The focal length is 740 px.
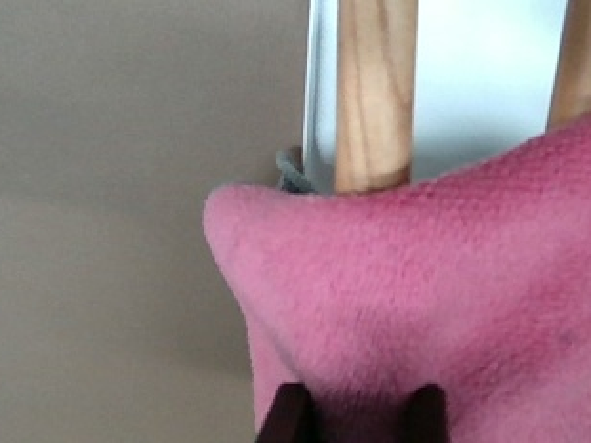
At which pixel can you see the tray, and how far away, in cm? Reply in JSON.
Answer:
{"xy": [485, 18], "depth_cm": 24.1}

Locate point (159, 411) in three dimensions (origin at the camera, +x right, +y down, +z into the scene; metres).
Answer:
(-0.058, 0.082, 0.338)

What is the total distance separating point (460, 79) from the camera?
25.0cm

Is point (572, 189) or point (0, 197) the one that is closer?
point (572, 189)

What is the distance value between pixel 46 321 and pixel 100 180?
0.233ft

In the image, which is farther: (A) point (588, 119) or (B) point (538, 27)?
(B) point (538, 27)

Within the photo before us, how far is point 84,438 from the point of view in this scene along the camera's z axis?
0.351 meters

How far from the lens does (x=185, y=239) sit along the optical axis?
0.302 meters

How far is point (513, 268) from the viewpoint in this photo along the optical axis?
0.139m

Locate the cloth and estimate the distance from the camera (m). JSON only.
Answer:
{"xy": [494, 285], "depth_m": 0.140}

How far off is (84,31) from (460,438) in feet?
0.656

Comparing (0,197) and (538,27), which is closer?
(538,27)

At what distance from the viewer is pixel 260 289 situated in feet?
0.506

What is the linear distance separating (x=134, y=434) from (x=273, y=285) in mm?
220

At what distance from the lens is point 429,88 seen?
0.832ft

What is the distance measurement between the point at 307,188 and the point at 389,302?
5.64 inches

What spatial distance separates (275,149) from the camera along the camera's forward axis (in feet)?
0.920

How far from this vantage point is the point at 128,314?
1.053 ft

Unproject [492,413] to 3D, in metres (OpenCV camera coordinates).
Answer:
(0.041, 0.040, 0.152)
